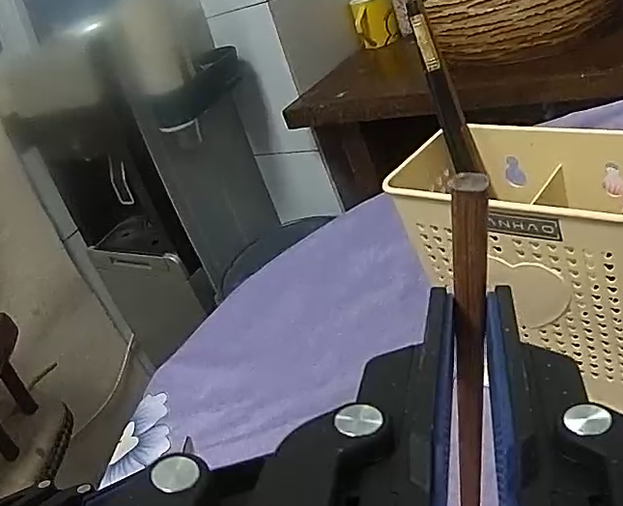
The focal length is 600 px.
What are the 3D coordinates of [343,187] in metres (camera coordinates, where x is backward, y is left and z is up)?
(-1.151, -0.062, 0.126)

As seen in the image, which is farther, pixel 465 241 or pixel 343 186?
pixel 343 186

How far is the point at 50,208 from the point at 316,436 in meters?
1.221

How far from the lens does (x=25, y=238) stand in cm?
112.2

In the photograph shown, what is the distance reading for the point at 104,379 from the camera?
4.185 ft

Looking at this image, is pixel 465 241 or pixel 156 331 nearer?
pixel 465 241

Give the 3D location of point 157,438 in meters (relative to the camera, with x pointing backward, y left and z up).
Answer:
(-0.440, 0.125, -0.146)

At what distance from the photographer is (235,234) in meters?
1.173

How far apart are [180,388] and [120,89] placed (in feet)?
1.981

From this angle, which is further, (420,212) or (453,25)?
(453,25)

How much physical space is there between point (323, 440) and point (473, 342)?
0.051 metres

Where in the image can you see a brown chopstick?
(468,400)

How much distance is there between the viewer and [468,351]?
118 millimetres

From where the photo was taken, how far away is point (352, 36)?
117.2cm

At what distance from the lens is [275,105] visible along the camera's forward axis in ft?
3.593

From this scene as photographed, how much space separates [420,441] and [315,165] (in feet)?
3.536

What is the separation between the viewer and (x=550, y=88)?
0.734 metres

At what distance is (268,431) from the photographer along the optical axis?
408 millimetres
